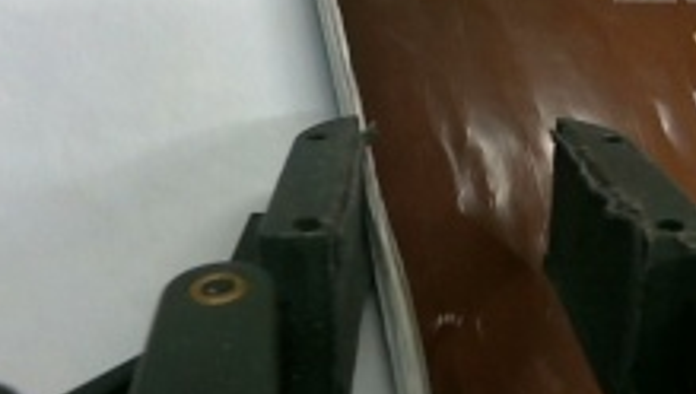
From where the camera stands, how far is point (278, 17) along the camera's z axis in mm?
122

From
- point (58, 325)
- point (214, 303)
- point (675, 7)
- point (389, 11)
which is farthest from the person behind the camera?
point (675, 7)

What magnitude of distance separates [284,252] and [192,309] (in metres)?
0.010

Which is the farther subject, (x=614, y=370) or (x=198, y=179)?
(x=198, y=179)

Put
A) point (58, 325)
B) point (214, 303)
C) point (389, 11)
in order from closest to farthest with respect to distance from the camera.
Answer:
1. point (214, 303)
2. point (58, 325)
3. point (389, 11)

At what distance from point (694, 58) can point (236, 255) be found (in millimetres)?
111

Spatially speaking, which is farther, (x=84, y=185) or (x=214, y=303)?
(x=84, y=185)

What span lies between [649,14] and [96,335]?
0.124 metres

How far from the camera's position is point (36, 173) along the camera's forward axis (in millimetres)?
102

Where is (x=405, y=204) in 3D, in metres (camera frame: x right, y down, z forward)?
(0.009, 0.001, 0.101)

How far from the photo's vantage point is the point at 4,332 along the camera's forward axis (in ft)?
0.310

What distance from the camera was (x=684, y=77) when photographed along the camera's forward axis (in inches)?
5.48

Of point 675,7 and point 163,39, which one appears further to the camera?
point 675,7

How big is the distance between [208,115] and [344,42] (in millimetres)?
27

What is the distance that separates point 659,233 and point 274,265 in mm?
39

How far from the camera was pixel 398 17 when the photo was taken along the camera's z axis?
125 mm

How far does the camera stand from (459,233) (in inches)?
4.08

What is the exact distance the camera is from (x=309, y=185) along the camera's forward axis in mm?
79

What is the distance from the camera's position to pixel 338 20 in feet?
0.399

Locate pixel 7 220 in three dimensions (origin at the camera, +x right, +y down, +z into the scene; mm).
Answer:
(-46, 3, 99)

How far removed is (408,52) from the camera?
12.2cm

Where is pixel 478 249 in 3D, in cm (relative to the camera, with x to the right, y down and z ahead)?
(2.0, 0.8, 10.4)

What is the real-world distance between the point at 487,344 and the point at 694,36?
3.45 inches
